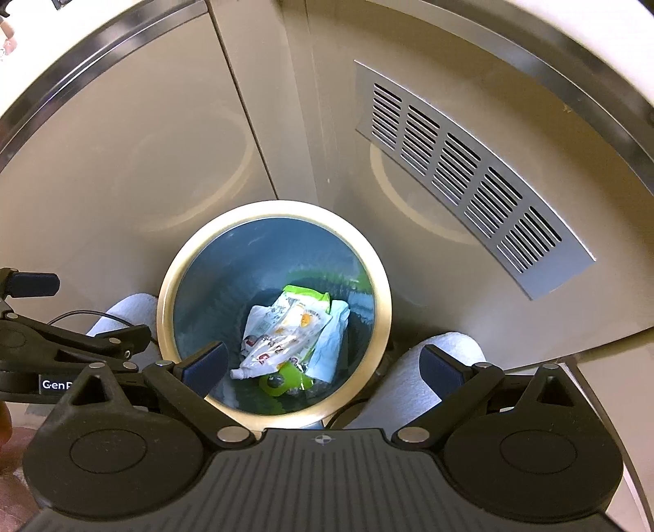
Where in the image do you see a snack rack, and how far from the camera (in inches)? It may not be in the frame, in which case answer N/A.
N/A
Where in the image can you see a green wrapper? It may not be in the frame, in which case answer N/A.
(307,295)
Point (390,199) or point (486,237): which one is nearer the camera? Answer in a sentence.
It looks like point (486,237) is nearer.
Which is the far one, point (480,96) or the metal vent grille at (466,176)? Answer in a sentence. It may not be in the frame, in which case answer N/A.
The metal vent grille at (466,176) is farther.
Point (157,149): less than 29 inches from camera? Write 1 for yes and 0 for no.
1
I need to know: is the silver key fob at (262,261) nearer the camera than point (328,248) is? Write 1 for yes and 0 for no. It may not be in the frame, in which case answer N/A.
N/A
